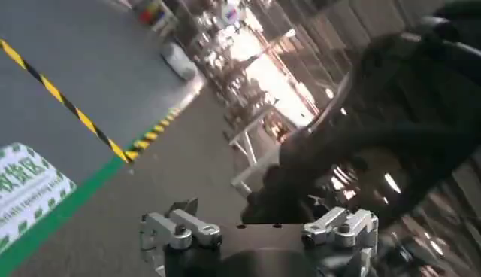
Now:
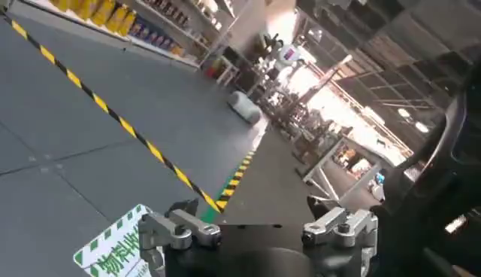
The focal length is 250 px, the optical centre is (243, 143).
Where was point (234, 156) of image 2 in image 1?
[156, 111]
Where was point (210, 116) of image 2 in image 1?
[137, 64]
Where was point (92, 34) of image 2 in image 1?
out of view
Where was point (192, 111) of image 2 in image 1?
[115, 54]
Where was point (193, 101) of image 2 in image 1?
[118, 44]
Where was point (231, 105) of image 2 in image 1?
[165, 57]
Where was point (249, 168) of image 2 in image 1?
[173, 124]
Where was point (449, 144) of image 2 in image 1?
[332, 112]
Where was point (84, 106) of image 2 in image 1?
out of view
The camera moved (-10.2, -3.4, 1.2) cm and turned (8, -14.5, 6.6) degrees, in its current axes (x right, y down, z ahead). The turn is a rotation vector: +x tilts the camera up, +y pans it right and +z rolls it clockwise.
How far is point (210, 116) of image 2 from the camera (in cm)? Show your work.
Same point in image 1: (137, 64)
Lens distortion: small
Without the rotation = (137, 64) rotated by (-8, 14.5, -6.6) degrees = (202, 113)
Shift in x = 202 − 210 = -8 px, too small to triangulate
Depth by eye ≈ 277.9 cm
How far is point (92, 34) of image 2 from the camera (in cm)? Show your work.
Same point in image 1: out of view, so can't triangulate
Depth by eye ≈ 200.9 cm
